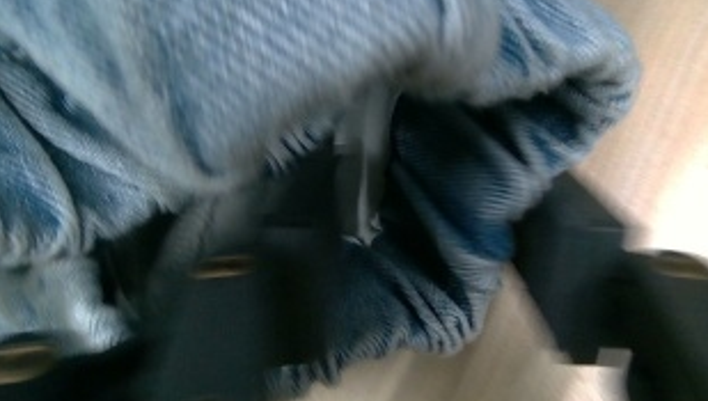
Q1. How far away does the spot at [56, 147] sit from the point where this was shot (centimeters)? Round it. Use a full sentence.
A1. The z-distance from the camera to the spot at [56, 147] is 11 centimeters.

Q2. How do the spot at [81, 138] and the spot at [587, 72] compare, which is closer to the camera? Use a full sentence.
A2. In this photo, of the spot at [81, 138] and the spot at [587, 72], the one closer to the camera is the spot at [587, 72].

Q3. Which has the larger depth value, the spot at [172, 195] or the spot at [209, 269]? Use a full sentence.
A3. Of the spot at [172, 195] and the spot at [209, 269], the more remote from the camera is the spot at [172, 195].

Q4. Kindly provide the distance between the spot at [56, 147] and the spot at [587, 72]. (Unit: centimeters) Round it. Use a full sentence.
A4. The spot at [56, 147] and the spot at [587, 72] sit about 11 centimeters from each other.

